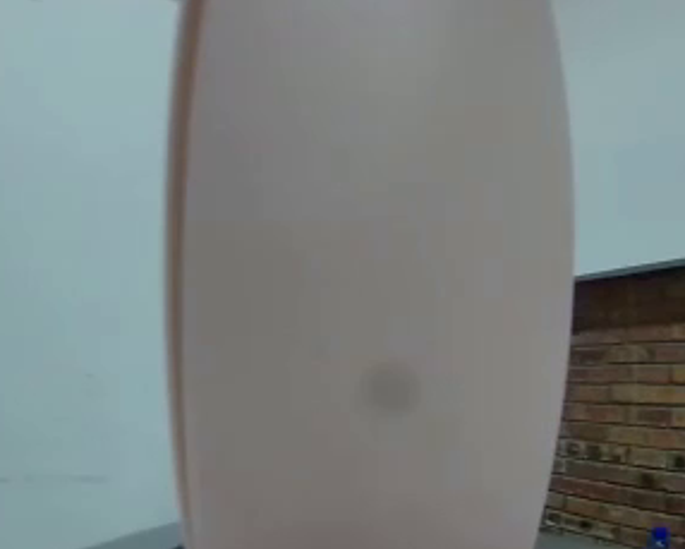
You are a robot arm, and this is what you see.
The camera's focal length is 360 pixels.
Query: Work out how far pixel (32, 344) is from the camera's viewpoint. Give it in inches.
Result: 20.2
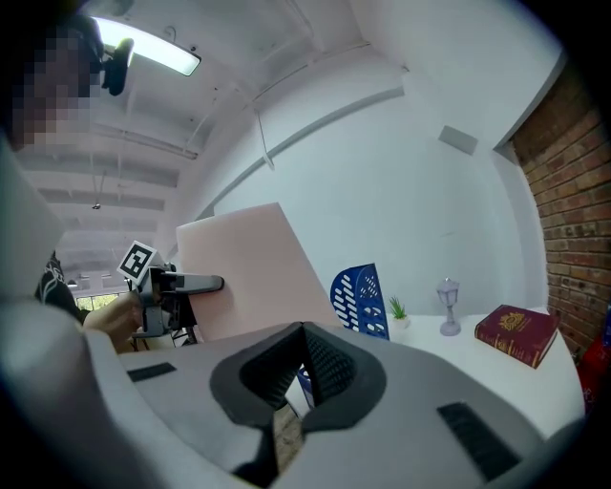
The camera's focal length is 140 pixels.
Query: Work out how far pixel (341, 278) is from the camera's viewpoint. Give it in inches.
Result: 15.5
